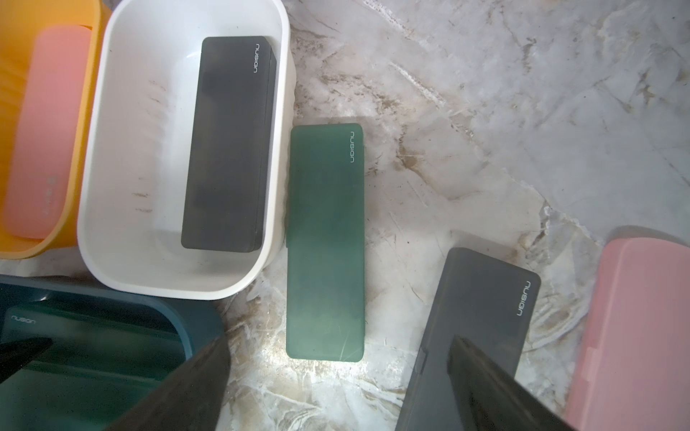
Query: Report the horizontal and vertical correction that brings the gripper in line with the white tub at (93, 149). (in millimeters) A rough figure will do.
Result: 205 to the left, 43 up
Query: How far is the black case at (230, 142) from my fingertips? (in millimeters) A rough figure will do. Digits only.
Result: 204
Query: How far from the tips of my gripper is the teal tub at (160, 304)? (in millimeters) A rough figure will do. Digits only.
Result: 161
Query: How far away from the viewer does the white tub at (93, 149) sit? (in millimeters) A rough figure will do. Digits only.
Result: 199
